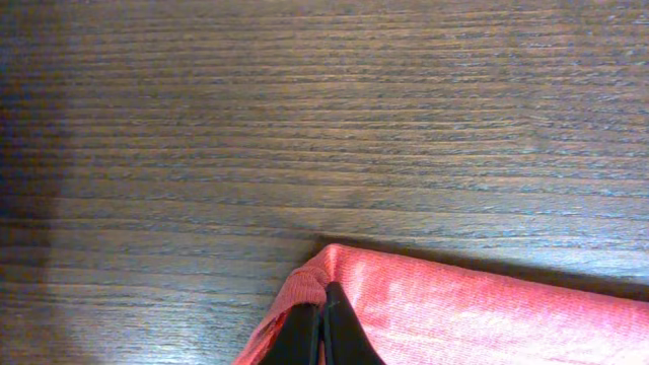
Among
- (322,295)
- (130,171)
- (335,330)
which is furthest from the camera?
(130,171)

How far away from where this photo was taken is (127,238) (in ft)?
0.360

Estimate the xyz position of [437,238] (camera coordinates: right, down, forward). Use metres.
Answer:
(0.035, 0.017, 0.104)

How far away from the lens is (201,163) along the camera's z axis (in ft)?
0.349

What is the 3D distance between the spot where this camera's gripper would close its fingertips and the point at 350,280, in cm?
1.2

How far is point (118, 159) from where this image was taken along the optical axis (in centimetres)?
10.8

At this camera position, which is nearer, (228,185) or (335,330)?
(335,330)

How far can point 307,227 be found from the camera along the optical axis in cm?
10.6

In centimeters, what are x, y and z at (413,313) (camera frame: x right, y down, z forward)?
(2.8, 4.1, 10.3)

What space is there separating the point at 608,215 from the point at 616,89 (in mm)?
38

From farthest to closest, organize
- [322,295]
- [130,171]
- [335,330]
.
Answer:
[130,171]
[322,295]
[335,330]

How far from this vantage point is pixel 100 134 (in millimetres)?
107

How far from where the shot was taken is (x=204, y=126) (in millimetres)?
105

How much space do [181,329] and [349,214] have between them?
69 millimetres

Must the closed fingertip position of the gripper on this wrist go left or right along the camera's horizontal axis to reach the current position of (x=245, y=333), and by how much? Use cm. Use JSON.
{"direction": "left", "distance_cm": 2.6}

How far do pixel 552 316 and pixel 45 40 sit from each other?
0.597 feet

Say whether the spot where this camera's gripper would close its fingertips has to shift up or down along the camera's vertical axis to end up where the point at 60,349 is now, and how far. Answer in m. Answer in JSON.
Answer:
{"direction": "down", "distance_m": 0.025}

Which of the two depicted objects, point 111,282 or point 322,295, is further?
point 111,282

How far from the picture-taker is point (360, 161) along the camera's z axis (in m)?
0.104

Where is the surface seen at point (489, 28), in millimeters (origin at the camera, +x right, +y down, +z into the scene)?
(49, -46, 98)

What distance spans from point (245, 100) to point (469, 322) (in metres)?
0.098

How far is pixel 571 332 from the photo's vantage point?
99 mm

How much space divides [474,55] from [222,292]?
10.9cm

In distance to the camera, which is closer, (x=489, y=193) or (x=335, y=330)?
(x=335, y=330)

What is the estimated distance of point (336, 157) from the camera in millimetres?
104

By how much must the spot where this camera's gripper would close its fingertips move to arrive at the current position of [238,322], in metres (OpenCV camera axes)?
(-0.028, 0.013, 0.015)
